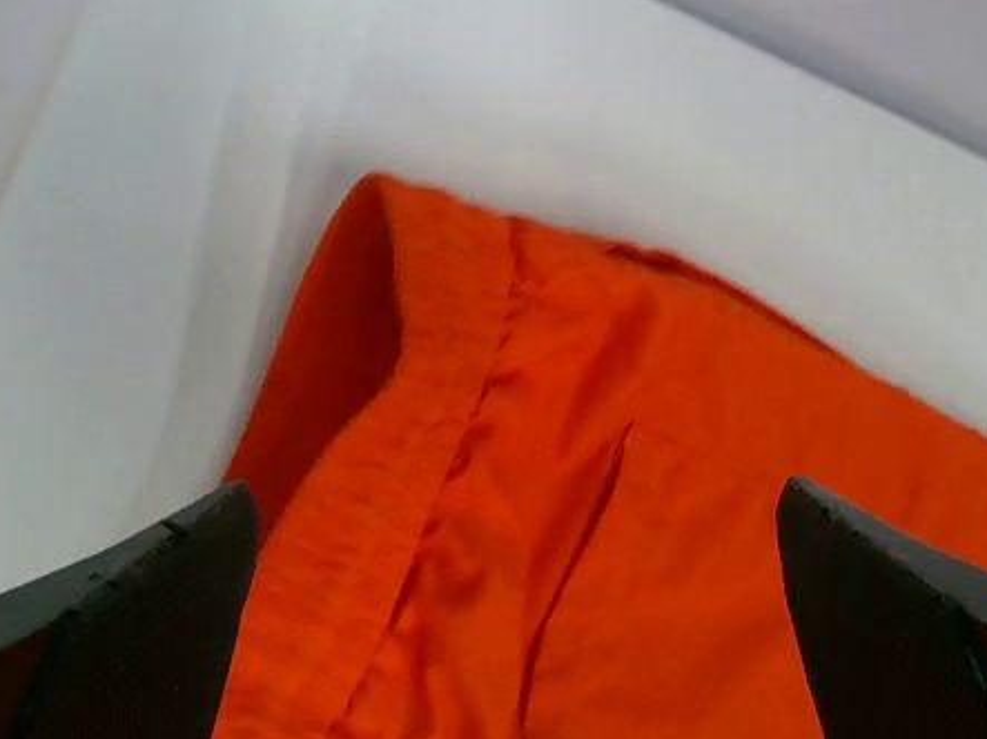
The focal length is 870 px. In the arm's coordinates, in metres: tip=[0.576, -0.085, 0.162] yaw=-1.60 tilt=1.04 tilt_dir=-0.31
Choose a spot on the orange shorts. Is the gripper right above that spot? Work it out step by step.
Orange shorts: at (520, 700)
Going straight down, the gripper lands at: (359, 491)
Gap right in the picture ≈ 0.061 m
Gap up in the picture ≈ -0.070 m
Picture right, in the arm's axes = (cos(yaw), sin(yaw)) = (cos(-1.60), sin(-1.60)) = (-0.029, -1.000)
Picture up, in the arm's axes = (-sin(yaw), cos(yaw)) = (1.000, -0.029)
Move = gap right · picture right + gap up · picture up = 0.061 · (-0.029, -1.000) + (-0.070) · (1.000, -0.029) = (-0.072, -0.059) m
New position = tip + move = (0.576, -0.085) + (-0.072, -0.059) = (0.504, -0.144) m
Length of the move = √((-0.072)² + (-0.059)²) = 0.093 m
Lined up (within 0.02 m)? 0.093 ≥ 0.02, so no
